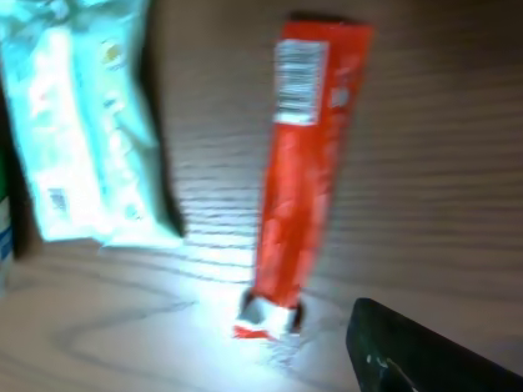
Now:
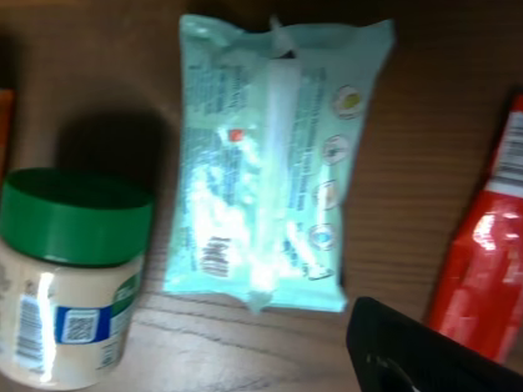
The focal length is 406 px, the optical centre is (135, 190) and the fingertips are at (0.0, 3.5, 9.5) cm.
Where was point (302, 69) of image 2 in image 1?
[72, 30]
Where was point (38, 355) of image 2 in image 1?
out of view
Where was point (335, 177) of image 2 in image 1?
[120, 126]
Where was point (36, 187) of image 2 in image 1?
out of view
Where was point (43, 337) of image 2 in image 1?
out of view
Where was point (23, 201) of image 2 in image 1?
out of view
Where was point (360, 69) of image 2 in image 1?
[119, 21]
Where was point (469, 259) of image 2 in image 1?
[274, 190]
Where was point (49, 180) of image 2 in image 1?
out of view
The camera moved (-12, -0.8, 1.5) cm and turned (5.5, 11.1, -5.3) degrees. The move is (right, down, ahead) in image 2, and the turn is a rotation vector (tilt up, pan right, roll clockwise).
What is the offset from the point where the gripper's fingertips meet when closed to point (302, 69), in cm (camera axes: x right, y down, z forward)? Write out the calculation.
Same point in image 1: (72, 30)
Lens distortion: small
With the camera's turn undone = (72, 30) rotated by (-5.5, -11.1, 5.3) degrees = (5, 59)
Shift in x = 5 − 302 = -297 px
Pixels from centre = 5 − 135 = -130 px
Depth = (focal length × move right − pixels from centre × move ahead) / shift = (406 × (-12) − (-130) × 1.5) / (-297) = (-4872 − (-195)) / (-297) = -4677 / (-297) = 15.7 cm
Right of the camera = (x − centre x) × depth / focal length = (302 − 135) × 15.7 / 406 = 6.5 cm
Down from the camera = (y − centre y) × depth / focal length = (69 − 190) × 15.7 / 406 = -4.7 cm
Offset = (right, down, depth) − fingertips = (6.5, -4.7, 15.7) − (0.0, 3.5, 9.5) = (6.5, -8.2, 6.2) cm
Between the fingers? no
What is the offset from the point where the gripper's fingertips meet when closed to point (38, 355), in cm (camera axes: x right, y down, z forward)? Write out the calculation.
Same point in image 1: out of view, so can't triangulate
Estimated depth ≈ 16.2 cm
Right of the camera = (x − centre x) × depth / focal length = (38 − 135) × 16.2 / 406 = -3.9 cm
Down from the camera = (y − centre y) × depth / focal length = (355 − 190) × 16.2 / 406 = 6.6 cm
Offset = (right, down, depth) − fingertips = (-3.9, 6.6, 16.2) − (0.0, 3.5, 9.5) = (-3.9, 3.1, 6.7) cm
Between the fingers? no
